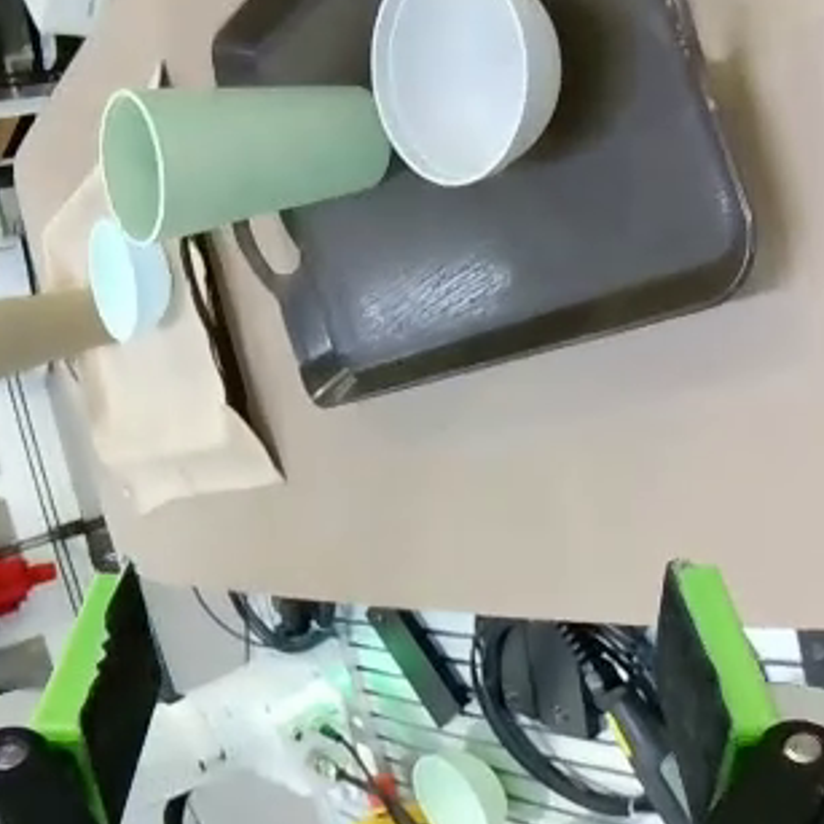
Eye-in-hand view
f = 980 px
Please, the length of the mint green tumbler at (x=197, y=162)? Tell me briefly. Best guess, 17.1 cm.
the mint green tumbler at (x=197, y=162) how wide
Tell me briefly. 7.2 cm or so.
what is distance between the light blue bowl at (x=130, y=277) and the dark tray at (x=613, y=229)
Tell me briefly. The distance is about 50.9 cm.
